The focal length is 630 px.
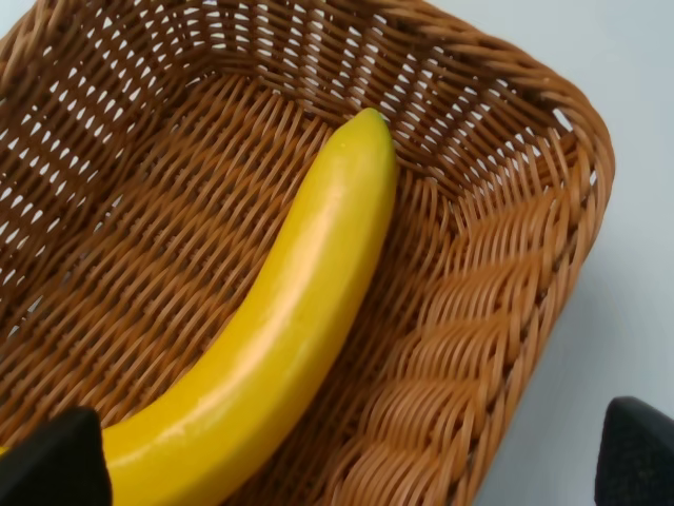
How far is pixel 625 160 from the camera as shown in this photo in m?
0.285

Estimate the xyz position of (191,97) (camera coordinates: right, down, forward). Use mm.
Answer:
(-63, -70, 278)

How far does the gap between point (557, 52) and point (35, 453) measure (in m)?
0.280

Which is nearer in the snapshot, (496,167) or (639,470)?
(639,470)

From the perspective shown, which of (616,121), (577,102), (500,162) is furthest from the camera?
(616,121)

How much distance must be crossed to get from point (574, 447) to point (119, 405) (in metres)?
0.172

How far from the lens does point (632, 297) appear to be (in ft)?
0.874

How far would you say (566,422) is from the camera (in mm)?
245

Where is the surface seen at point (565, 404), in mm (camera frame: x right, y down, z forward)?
(89, 57, 247)

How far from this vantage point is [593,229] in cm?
19.2

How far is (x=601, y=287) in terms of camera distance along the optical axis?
0.266m

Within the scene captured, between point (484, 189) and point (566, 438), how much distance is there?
3.94 inches

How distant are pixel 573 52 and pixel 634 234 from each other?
0.091 metres

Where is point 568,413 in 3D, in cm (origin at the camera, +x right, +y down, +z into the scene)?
(9.0, 6.0, 24.6)

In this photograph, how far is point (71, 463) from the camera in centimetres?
10.0

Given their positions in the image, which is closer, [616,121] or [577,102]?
[577,102]

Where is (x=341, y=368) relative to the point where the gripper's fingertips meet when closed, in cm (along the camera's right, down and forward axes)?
(-0.2, 1.2, 12.3)

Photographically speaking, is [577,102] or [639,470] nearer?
[639,470]

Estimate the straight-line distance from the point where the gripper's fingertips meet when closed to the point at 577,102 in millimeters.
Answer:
138

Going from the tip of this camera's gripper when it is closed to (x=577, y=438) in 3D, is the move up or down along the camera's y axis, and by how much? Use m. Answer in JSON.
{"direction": "down", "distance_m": 0.038}

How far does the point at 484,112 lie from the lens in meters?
0.231

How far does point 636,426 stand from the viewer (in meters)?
0.105

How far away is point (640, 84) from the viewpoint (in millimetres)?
298

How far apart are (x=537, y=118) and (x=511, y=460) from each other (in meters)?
0.124

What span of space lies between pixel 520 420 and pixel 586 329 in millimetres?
48

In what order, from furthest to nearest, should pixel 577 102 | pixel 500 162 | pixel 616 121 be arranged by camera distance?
1. pixel 616 121
2. pixel 500 162
3. pixel 577 102
